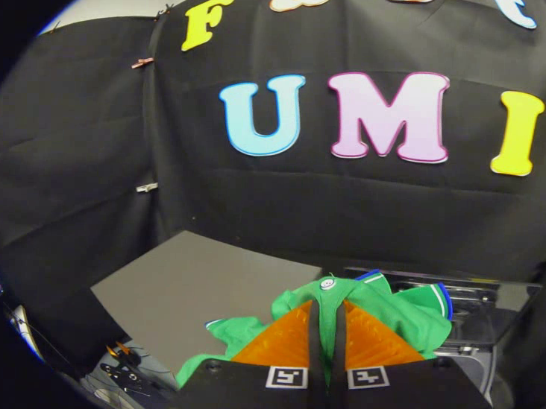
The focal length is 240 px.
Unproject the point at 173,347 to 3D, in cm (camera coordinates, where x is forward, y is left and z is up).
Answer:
(29.0, 17.0, -24.3)

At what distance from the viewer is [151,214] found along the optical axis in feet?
4.24

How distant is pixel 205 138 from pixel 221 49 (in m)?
0.46

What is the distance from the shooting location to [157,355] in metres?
0.27

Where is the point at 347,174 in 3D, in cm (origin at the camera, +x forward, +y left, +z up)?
(77.3, -24.4, 11.4)

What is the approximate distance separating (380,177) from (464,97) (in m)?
0.41

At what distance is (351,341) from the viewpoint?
0.297ft

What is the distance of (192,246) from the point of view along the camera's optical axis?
557 millimetres

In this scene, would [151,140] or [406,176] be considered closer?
[406,176]

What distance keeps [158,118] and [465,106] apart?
136.0 centimetres

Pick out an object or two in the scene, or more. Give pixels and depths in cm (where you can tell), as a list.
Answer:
- washing machine [482,325]: 26.7 cm
- green garment [403,321]

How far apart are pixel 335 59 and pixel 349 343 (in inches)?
32.67

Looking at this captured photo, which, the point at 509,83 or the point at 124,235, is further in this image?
the point at 124,235

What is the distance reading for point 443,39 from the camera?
1.425ft

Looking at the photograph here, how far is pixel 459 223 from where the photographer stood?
24.70 inches

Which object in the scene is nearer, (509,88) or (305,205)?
(509,88)

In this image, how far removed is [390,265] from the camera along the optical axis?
825mm

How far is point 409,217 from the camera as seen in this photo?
0.72 meters
